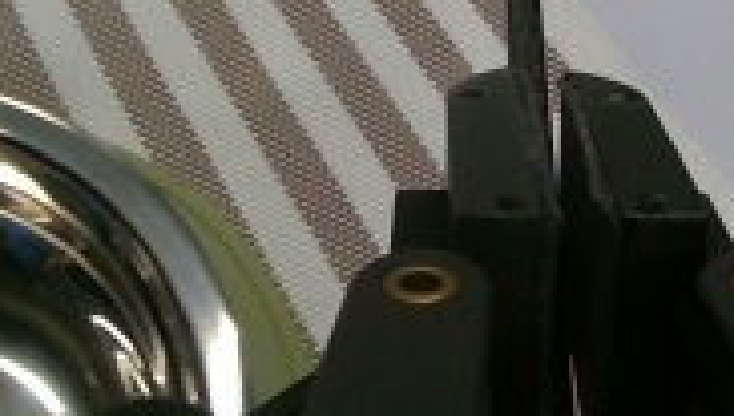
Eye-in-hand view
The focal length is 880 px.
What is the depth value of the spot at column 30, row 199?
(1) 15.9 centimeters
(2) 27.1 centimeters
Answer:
1
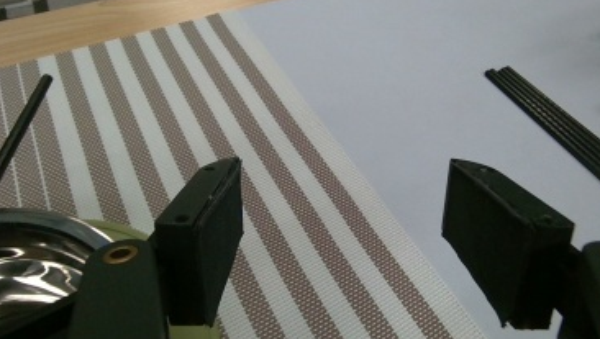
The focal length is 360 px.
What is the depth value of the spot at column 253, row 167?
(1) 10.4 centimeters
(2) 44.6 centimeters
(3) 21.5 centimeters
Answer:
3
